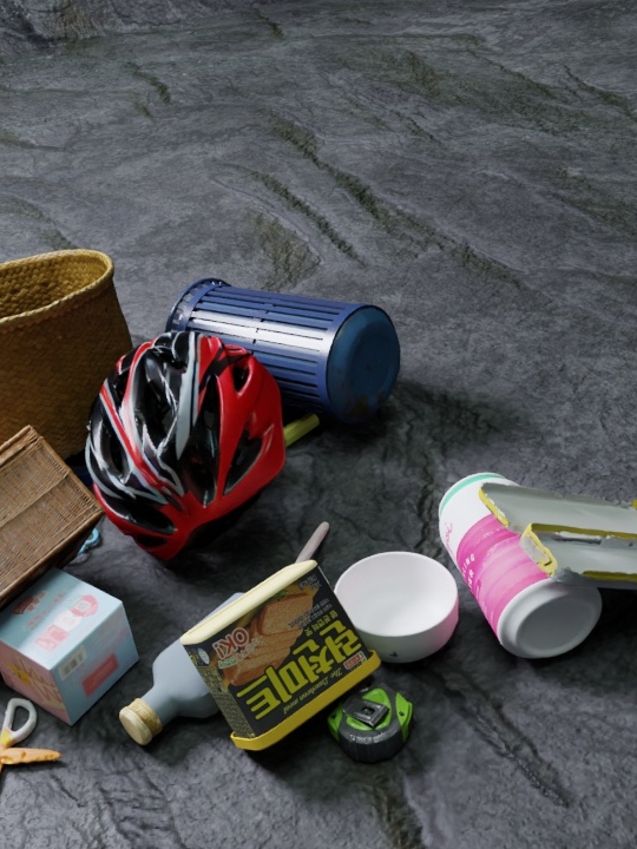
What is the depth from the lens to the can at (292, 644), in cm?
88.9
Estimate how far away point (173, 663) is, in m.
0.917
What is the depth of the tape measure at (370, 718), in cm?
86.8
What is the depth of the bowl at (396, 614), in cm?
94.1
